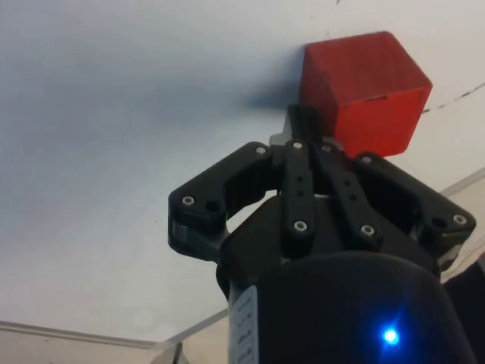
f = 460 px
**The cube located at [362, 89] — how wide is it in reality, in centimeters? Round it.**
Approx. 7 cm.

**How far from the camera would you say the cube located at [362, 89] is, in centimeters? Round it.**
Approx. 22 cm.

